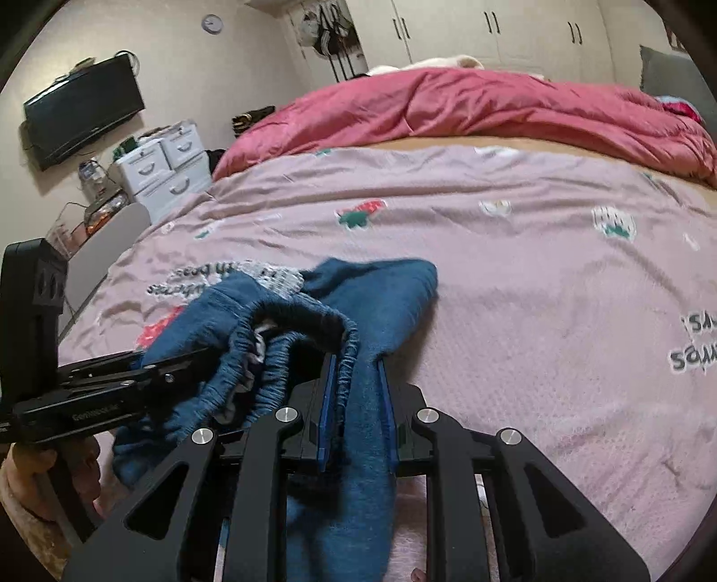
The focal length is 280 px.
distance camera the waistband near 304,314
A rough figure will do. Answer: 12cm
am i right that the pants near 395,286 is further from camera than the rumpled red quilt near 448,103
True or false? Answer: false
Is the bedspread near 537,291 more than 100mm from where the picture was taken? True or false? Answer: true
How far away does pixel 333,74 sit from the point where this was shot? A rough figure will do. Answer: 239cm
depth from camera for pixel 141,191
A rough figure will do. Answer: 97cm
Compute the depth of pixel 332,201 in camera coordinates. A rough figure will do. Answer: 35cm
